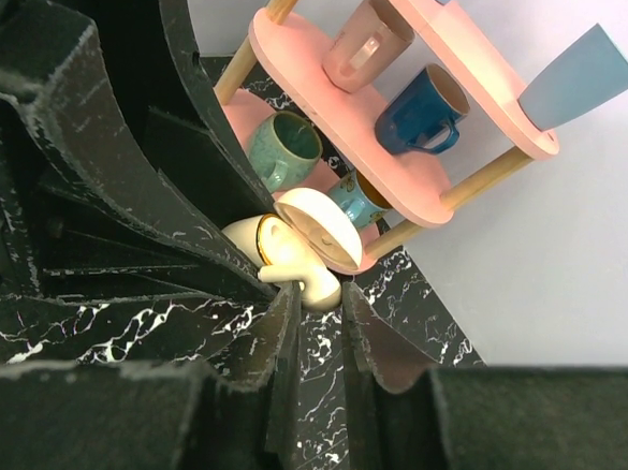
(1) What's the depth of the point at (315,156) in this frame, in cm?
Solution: 63.3 centimetres
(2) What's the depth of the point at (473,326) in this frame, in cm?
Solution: 82.5 centimetres
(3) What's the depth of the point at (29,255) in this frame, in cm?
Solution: 10.8 centimetres
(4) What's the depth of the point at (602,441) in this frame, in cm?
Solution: 3.0 centimetres
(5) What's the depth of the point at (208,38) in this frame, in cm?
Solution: 77.8 centimetres
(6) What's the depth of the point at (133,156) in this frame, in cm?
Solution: 9.8 centimetres
